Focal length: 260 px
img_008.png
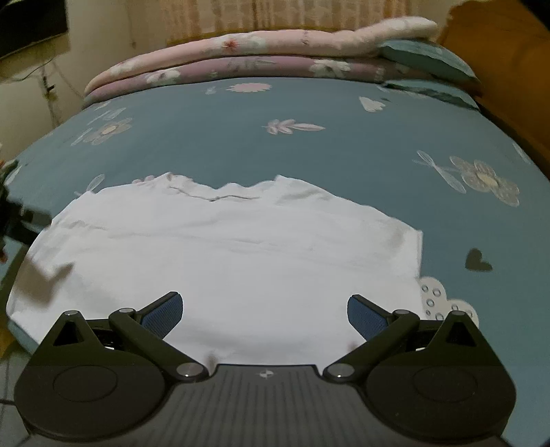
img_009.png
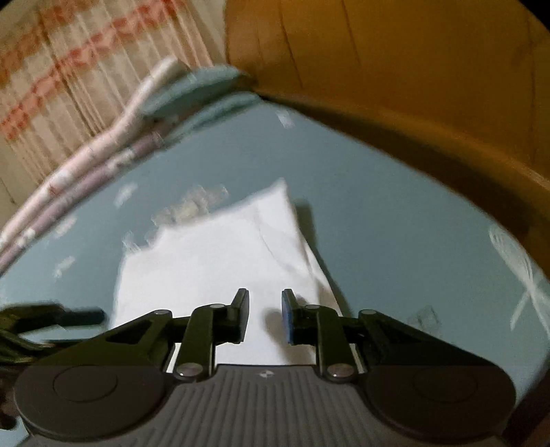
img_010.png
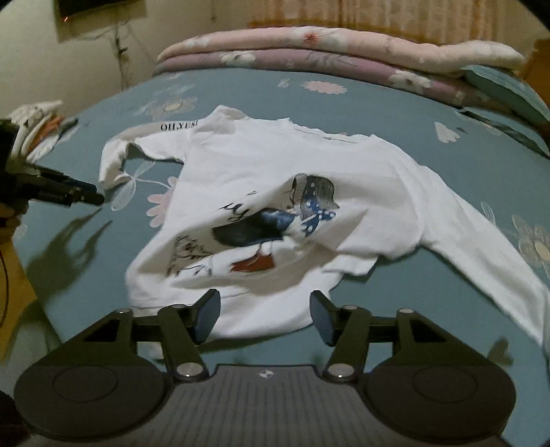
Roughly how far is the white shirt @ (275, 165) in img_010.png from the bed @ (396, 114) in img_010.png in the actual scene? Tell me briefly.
425 millimetres or so.
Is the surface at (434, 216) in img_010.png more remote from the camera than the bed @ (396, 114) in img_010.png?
No.
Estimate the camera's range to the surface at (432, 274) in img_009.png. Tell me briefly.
152 millimetres from the camera.
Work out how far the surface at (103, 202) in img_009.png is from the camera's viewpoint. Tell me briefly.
About 579 millimetres.
